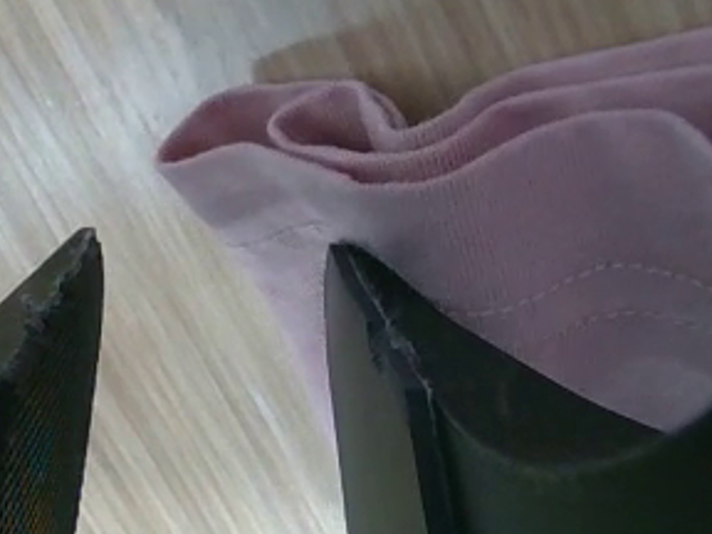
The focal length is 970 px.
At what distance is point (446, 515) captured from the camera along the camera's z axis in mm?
78

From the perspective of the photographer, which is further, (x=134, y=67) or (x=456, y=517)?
(x=134, y=67)

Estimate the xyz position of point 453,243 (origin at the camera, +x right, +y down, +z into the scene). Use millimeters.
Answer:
(13, -3, 134)

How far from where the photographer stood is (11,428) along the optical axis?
8.3 cm

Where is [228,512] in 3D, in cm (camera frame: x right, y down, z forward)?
(-2.8, 5.3, 21.7)

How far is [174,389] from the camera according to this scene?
0.201 metres

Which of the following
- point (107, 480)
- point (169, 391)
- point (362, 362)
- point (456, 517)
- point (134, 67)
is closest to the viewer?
point (456, 517)

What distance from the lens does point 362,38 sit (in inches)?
5.10

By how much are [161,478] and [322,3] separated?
0.133 m

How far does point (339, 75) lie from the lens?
0.442 feet

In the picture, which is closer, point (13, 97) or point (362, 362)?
point (362, 362)

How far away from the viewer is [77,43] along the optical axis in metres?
0.157

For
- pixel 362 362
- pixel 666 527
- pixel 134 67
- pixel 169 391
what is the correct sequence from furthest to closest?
pixel 169 391, pixel 134 67, pixel 362 362, pixel 666 527

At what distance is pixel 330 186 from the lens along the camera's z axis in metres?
0.136

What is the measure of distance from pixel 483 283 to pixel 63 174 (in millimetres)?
87

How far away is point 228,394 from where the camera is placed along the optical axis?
7.56 inches

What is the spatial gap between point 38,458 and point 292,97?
65 millimetres

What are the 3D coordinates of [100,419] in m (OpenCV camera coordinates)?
(-0.059, 0.035, 0.224)

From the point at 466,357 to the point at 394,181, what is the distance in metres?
0.037

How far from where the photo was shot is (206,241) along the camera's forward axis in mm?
169

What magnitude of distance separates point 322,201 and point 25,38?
0.216ft

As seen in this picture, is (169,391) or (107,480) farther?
(107,480)

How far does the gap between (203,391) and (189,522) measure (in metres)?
0.047
